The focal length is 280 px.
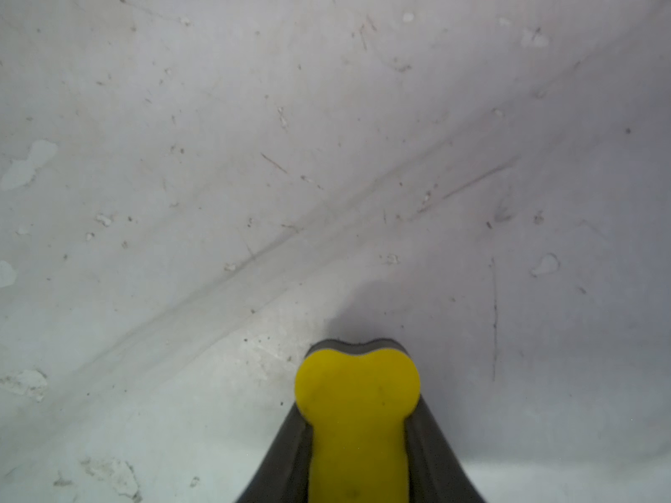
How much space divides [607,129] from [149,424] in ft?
0.682

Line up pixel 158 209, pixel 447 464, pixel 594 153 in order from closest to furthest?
pixel 447 464 → pixel 594 153 → pixel 158 209

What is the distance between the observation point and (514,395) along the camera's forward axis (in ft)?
0.338

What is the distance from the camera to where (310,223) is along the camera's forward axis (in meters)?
0.110

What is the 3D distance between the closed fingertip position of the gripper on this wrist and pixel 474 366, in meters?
0.047

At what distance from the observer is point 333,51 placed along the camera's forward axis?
10.3 centimetres

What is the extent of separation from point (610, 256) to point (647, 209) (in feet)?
0.062

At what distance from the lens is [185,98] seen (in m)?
0.114

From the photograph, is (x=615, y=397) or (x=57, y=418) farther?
(x=57, y=418)

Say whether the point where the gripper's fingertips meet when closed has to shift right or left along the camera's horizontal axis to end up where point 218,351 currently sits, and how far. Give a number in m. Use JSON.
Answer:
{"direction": "left", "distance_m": 0.055}

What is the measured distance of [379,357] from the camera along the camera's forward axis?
0.078 m

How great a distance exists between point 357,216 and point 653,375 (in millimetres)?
120

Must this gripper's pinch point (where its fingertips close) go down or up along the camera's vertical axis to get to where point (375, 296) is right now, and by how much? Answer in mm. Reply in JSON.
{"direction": "up", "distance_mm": 33}

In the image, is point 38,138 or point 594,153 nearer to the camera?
point 594,153

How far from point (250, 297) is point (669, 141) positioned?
6.26 inches

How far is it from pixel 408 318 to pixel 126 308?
0.117 meters

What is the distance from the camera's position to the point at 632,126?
8.9 cm

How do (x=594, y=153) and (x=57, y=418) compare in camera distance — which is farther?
(x=57, y=418)

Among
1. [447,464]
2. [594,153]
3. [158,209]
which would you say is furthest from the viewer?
[158,209]

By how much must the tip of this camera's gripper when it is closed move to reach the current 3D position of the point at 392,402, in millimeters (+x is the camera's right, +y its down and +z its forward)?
(8, -11, -19)

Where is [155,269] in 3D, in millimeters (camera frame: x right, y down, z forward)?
(-73, 7, 122)

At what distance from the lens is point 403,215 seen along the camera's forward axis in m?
0.104

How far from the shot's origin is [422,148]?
101mm

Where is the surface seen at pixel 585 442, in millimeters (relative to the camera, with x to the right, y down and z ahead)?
(94, 67, 100)

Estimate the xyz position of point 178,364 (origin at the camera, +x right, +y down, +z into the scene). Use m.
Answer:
(-0.065, 0.044, 0.123)

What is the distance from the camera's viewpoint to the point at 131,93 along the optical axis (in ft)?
0.388

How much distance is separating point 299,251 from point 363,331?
0.038 m
